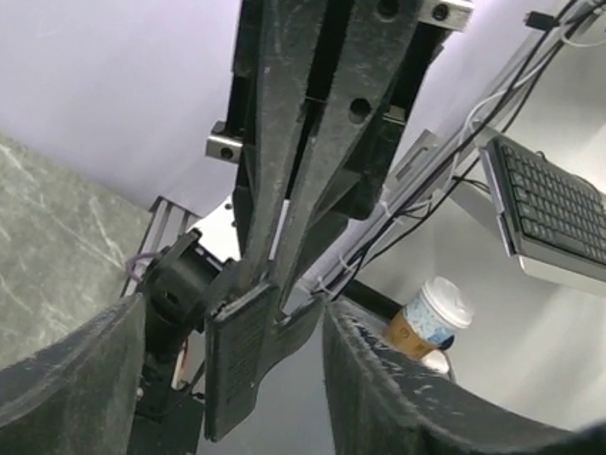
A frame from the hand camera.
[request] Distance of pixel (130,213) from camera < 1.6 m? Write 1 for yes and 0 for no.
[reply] 1
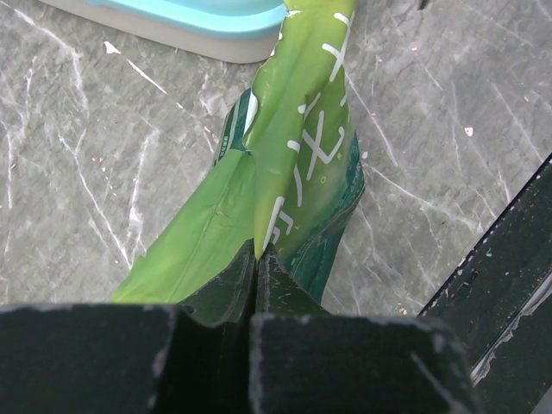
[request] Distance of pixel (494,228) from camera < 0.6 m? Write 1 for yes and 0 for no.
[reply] 1
